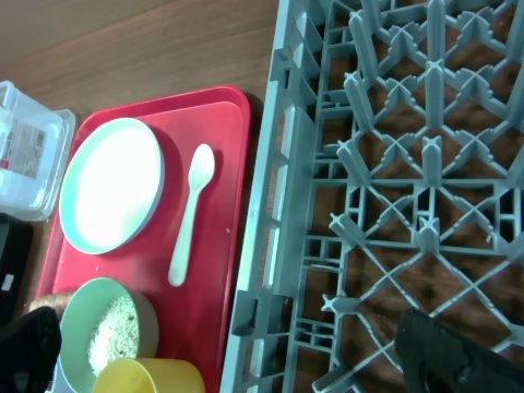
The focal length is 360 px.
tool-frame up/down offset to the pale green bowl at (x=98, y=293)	down 19.5 cm
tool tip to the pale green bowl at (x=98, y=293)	34.6 cm
